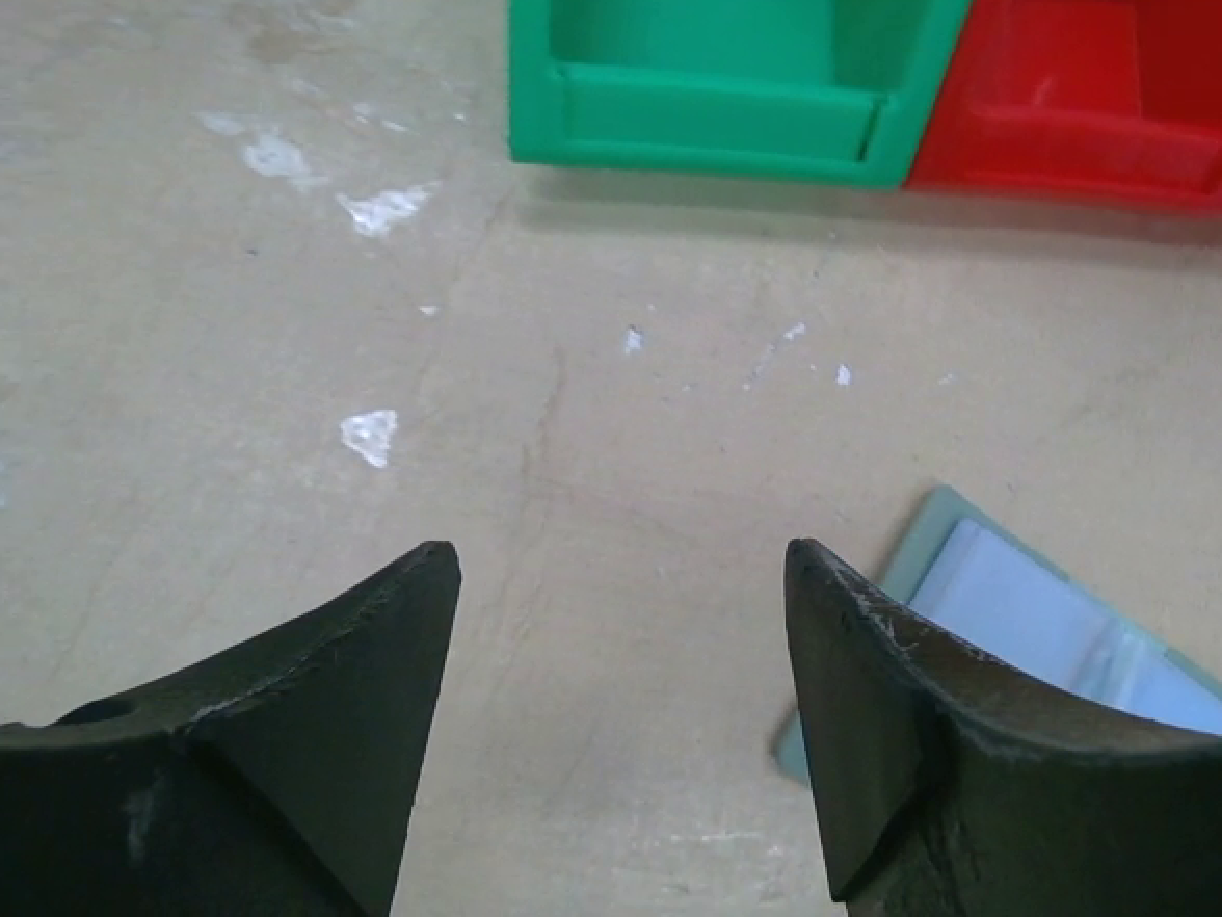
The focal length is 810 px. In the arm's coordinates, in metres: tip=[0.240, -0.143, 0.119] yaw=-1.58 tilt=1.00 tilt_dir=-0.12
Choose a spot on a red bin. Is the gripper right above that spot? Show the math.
Red bin: pixel (1162, 94)
Going straight down, the gripper lands at: (576, 560)
Offset right in the picture ≈ 0.208 m
Offset up in the picture ≈ 0.166 m
Picture right, in the arm's axes = (cos(yaw), sin(yaw)) = (cos(-1.58), sin(-1.58)) = (-0.009, -1.000)
Picture up, in the arm's axes = (-sin(yaw), cos(yaw)) = (1.000, -0.009)
Move = offset right × picture right + offset up × picture up = 0.208 × (-0.009, -1.000) + 0.166 × (1.000, -0.009) = (0.164, -0.209) m
New position = tip + move = (0.240, -0.143) + (0.164, -0.209) = (0.404, -0.352) m
Length of the move = √(0.164² + (-0.209)²) = 0.266 m
Lined up (within 0.02 m)? 0.266 ≥ 0.02, so no
